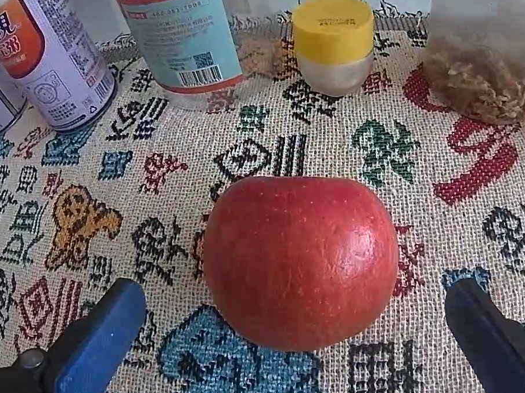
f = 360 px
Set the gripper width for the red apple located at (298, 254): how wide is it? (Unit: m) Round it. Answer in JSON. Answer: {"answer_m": 0.06}
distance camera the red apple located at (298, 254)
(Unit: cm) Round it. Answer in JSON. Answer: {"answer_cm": 9}
